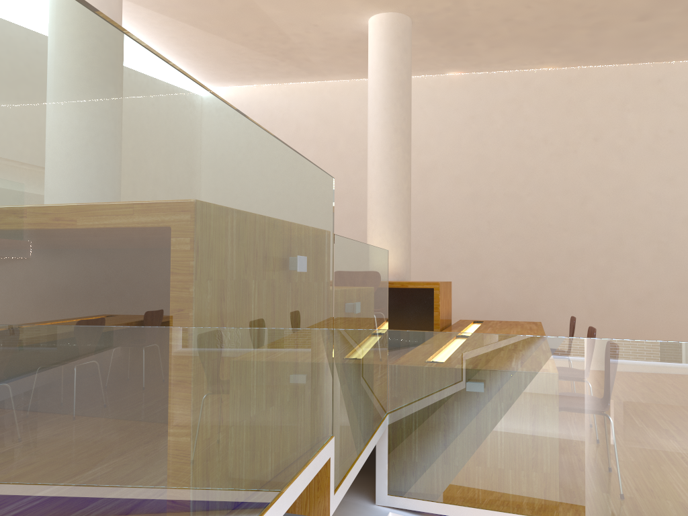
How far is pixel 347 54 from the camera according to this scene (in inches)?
266

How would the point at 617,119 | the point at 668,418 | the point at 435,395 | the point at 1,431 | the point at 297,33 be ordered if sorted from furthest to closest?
the point at 617,119 > the point at 297,33 > the point at 435,395 > the point at 668,418 > the point at 1,431

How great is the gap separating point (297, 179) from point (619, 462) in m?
1.90

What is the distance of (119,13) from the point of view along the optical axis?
3.68 meters

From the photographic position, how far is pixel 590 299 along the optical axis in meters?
6.69

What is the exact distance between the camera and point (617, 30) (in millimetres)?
5875

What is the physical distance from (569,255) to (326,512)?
5.75 m

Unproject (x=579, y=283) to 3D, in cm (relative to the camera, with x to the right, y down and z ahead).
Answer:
(266, 29, 673)

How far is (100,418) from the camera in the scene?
0.67 meters

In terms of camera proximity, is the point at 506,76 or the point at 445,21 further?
the point at 506,76

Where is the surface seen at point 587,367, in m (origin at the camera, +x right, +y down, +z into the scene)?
(1.02, 0.46, 2.49)

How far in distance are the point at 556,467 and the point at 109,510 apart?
2253mm

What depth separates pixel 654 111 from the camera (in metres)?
6.56

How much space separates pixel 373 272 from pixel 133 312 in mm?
1752

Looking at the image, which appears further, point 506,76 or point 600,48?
point 506,76

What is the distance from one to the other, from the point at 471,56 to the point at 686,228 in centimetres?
300

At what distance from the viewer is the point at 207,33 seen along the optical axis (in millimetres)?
6271

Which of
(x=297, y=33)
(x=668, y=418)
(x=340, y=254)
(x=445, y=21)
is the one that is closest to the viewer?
(x=340, y=254)

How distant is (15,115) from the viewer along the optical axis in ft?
1.79

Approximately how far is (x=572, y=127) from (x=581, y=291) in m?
1.88

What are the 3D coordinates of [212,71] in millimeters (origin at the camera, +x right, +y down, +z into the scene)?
(-1655, -2349, 7508)

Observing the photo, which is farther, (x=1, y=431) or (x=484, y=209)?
(x=484, y=209)

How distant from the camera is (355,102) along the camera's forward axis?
24.9ft
